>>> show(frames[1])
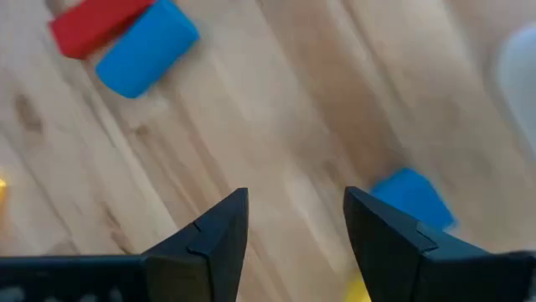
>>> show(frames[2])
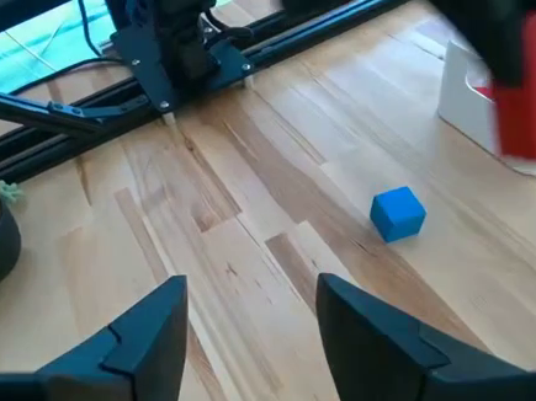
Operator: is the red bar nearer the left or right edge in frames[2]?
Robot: right
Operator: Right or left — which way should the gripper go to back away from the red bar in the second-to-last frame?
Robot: right
